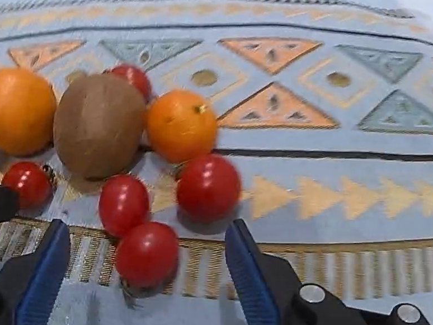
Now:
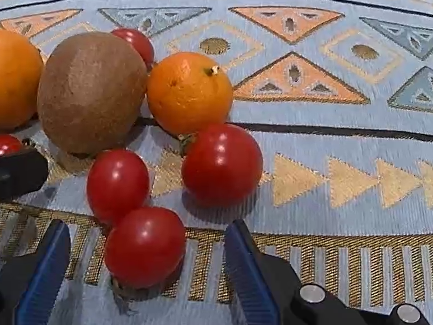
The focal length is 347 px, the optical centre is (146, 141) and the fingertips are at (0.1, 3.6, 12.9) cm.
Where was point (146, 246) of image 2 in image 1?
[148, 253]
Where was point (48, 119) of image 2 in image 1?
[64, 150]
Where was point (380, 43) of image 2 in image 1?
[354, 70]
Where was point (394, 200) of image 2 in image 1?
[357, 213]
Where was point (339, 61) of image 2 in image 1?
[315, 89]
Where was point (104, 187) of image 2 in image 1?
[112, 206]
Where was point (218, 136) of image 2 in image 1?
[205, 164]
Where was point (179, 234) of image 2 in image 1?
[174, 243]
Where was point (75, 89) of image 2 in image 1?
[87, 126]
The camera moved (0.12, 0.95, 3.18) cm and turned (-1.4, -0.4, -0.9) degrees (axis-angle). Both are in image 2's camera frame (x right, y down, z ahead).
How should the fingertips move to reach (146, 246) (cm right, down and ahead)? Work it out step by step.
Same point in image 1: (148, 253)
Lens distortion: small
Corrected for the turn = (148, 253) rotated by (1.4, 0.4, 0.9) degrees = (149, 244)
Disparity in x = 149 − 146 = 3 px, too small to triangulate
Estimated depth ≈ 11.2 cm
Right of the camera = (x − centre x) × depth / focal length = (146 − 146) × 11.2 / 347 = 0.0 cm
Down from the camera = (y − centre y) × depth / focal length = (246 − 141) × 11.2 / 347 = 3.4 cm
From the fingertips = (right, down, depth) − fingertips = (0.0, 3.4, 11.2) − (0.1, 3.6, 12.9) = (-0.1, -0.2, -1.7) cm
Between the fingers? yes
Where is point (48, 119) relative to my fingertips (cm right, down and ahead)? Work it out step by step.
Same point in image 1: (64, 150)
Lens distortion: small
Corrected for the turn = (64, 150) rotated by (1.4, 0.4, 0.9) degrees = (67, 140)
Disparity in y = 140 − 119 = 21 px
Pixels from centre = 140 − 141 = -1 px
Depth = (focal length × move down − pixels from centre × move ahead) / disparity = (347 × 0.95 − (-1) × 3.18) / 21 = (329.65 − (-3.18)) / 21 = 332.83 / 21 = 15.8 cm
Right of the camera = (x − centre x) × depth / focal length = (48 − 146) × 15.8 / 347 = -4.5 cm
Down from the camera = (y − centre y) × depth / focal length = (119 − 141) × 15.8 / 347 = -1.0 cm
From the fingertips = (right, down, depth) − fingertips = (-4.5, -1.0, 15.8) − (0.1, 3.6, 12.9) = (-4.6, -4.6, 2.9) cm
Between the fingers? no
